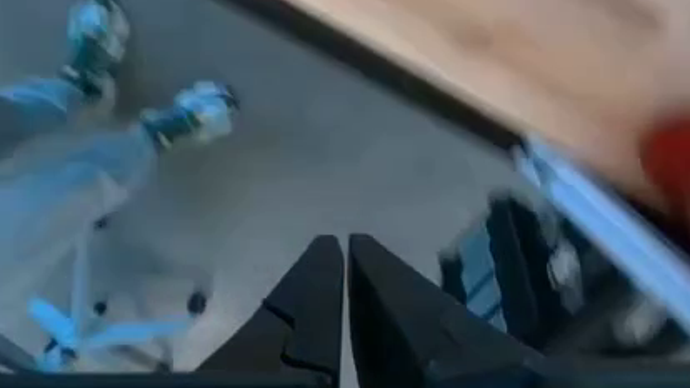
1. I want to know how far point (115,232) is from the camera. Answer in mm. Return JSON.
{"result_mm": 1568}
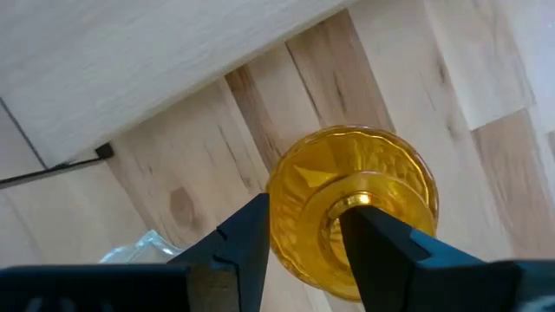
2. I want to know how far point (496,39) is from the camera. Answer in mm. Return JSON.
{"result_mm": 176}
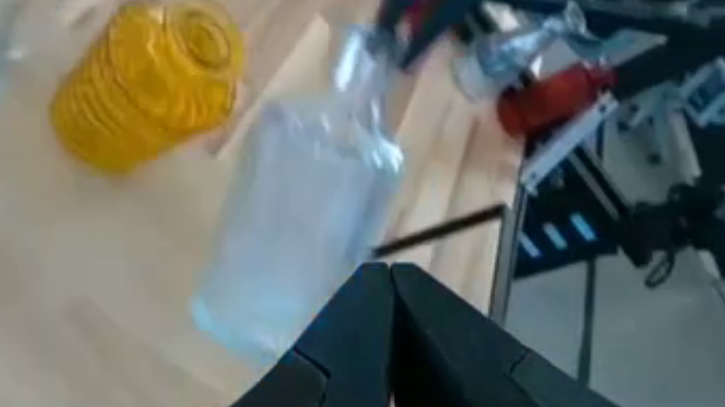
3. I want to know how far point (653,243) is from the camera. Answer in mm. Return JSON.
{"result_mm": 967}
